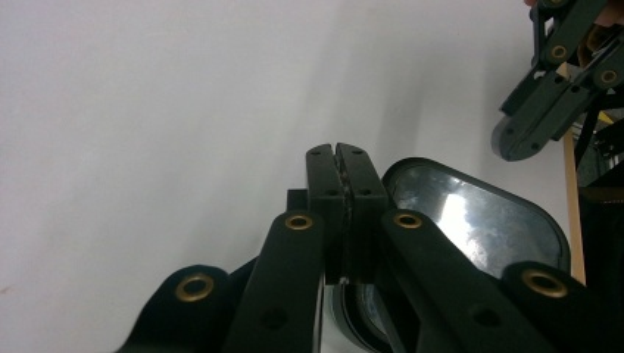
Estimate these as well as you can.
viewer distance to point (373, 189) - 8.7 cm
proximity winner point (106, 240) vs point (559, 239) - Point (559, 239)
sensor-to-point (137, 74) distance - 22.2 cm
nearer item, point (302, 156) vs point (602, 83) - Point (602, 83)
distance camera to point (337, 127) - 23.5 cm
